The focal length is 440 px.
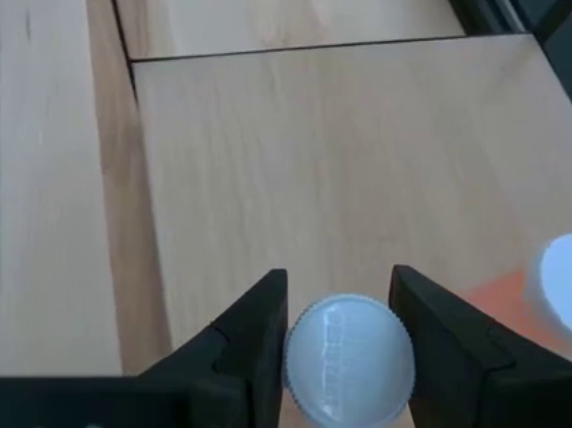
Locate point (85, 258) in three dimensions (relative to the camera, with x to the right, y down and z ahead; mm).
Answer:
(-86, 19, 192)

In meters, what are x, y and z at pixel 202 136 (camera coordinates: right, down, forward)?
(-0.032, -0.030, 0.172)

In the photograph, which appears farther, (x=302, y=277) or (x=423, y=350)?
(x=302, y=277)

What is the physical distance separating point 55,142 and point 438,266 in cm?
18.2

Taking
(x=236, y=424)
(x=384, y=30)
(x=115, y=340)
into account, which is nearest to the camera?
(x=236, y=424)

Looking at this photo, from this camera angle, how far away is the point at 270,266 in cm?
15.5

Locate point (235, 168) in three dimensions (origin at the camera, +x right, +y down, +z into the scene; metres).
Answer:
(-0.019, -0.017, 0.168)

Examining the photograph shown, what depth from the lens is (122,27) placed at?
0.809ft

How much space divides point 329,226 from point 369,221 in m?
0.016

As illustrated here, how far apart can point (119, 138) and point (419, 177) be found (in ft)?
0.469

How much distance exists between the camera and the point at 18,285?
18.4 centimetres

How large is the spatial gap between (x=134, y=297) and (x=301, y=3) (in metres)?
0.199

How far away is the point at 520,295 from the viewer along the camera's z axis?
0.351ft

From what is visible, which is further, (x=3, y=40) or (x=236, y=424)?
(x=3, y=40)

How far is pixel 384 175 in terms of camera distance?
176mm

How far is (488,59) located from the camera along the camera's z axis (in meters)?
0.211

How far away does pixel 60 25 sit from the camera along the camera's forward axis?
0.789 ft

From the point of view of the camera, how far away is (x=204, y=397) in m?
0.050

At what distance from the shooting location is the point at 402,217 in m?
0.170

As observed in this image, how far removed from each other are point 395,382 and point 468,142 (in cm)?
13.8

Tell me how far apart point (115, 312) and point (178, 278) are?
54mm

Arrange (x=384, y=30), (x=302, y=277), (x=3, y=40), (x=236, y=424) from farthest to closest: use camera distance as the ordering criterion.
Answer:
(x=384, y=30), (x=3, y=40), (x=302, y=277), (x=236, y=424)
